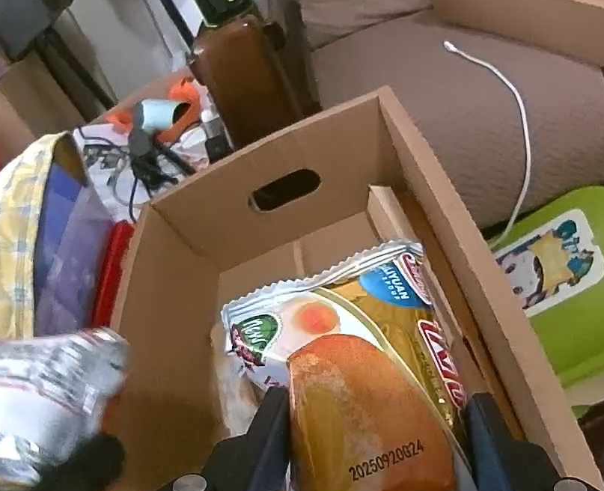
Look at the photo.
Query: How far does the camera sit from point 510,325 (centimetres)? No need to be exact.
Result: 18 cm
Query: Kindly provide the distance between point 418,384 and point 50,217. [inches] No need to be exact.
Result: 14 in
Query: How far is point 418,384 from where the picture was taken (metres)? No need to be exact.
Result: 0.11 m
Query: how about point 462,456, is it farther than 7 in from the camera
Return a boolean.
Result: false
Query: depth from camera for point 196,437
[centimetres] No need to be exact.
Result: 32 cm
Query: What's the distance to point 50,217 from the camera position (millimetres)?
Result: 352 mm
